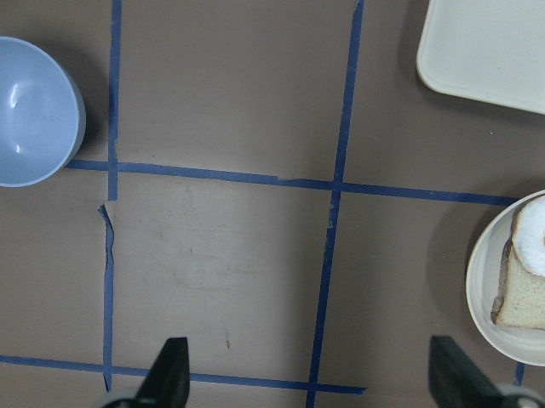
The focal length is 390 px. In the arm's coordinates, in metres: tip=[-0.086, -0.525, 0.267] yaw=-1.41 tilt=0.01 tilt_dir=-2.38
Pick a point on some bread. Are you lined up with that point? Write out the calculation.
Bread: at (519, 302)
Where the gripper would land: (286, 227)
Gap right in the picture ≈ 0.250 m
Gap up in the picture ≈ -0.084 m
Picture right, in the arm's axes = (cos(yaw), sin(yaw)) = (cos(-1.41), sin(-1.41)) = (0.160, -0.987)
Picture up, in the arm's axes = (-sin(yaw), cos(yaw)) = (0.987, 0.160)
Move = gap right · picture right + gap up · picture up = 0.250 · (0.160, -0.987) + (-0.084) · (0.987, 0.160) = (-0.043, -0.260) m
Target = tip + move = (-0.086, -0.525) + (-0.043, -0.260) = (-0.129, -0.785) m
Distance to move = √((-0.043)² + (-0.260)²) = 0.264 m
Lined up (within 0.02 m)? 0.264 ≥ 0.02, so no
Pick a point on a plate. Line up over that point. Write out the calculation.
Plate: at (523, 344)
Where the gripper would land: (286, 227)
Gap right in the picture ≈ 0.262 m
Gap up in the picture ≈ -0.138 m
Picture right, in the arm's axes = (cos(yaw), sin(yaw)) = (cos(-1.41), sin(-1.41)) = (0.160, -0.987)
Picture up, in the arm's axes = (-sin(yaw), cos(yaw)) = (0.987, 0.160)
Move = gap right · picture right + gap up · picture up = 0.262 · (0.160, -0.987) + (-0.138) · (0.987, 0.160) = (-0.094, -0.281) m
Target = tip + move = (-0.086, -0.525) + (-0.094, -0.281) = (-0.180, -0.806) m
Distance to move = √((-0.094)² + (-0.281)²) = 0.296 m
Lined up before moving (within 0.02 m)? 0.296 ≥ 0.02, so no
